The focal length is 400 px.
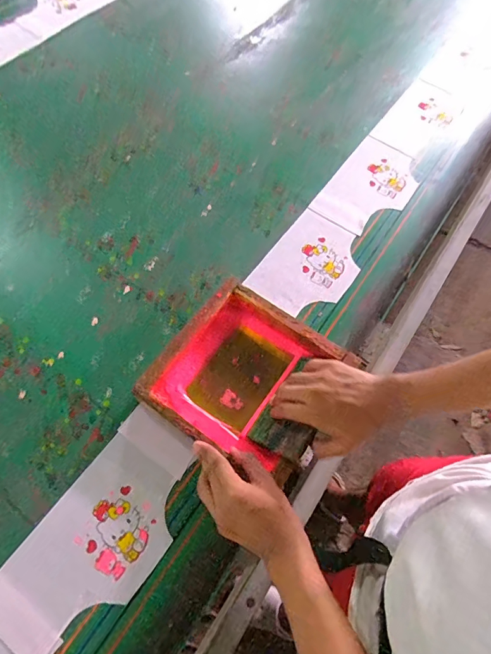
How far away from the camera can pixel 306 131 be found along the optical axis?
2.948 ft

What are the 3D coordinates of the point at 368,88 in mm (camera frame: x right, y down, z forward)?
(345, -668, 1134)

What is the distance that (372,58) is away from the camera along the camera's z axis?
1.111 meters

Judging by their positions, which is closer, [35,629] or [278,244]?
[35,629]

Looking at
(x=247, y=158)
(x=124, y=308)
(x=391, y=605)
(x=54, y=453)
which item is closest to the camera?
(x=391, y=605)

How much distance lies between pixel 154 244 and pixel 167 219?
2.62 inches

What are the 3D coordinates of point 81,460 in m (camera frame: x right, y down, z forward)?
(-0.233, 0.190, 0.575)

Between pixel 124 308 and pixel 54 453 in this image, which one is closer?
pixel 54 453

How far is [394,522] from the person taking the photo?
0.497m

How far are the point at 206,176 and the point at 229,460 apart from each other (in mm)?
559

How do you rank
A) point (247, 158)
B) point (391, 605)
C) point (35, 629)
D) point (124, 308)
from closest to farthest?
1. point (391, 605)
2. point (35, 629)
3. point (124, 308)
4. point (247, 158)

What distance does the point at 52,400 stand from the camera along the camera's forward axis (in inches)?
23.99

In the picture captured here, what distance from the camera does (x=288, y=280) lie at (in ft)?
2.375

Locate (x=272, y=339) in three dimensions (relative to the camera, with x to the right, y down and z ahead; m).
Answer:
(0.044, 0.020, 0.658)

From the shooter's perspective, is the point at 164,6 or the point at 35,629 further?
the point at 164,6

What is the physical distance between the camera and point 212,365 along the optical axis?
642 mm

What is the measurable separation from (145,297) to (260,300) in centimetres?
20.0

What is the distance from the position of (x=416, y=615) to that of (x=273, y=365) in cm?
37.5

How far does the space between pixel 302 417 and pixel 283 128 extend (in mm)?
646

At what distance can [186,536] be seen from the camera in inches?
21.46

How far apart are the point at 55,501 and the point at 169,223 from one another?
507 millimetres

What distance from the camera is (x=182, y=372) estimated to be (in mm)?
624

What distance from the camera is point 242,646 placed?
19.78 inches
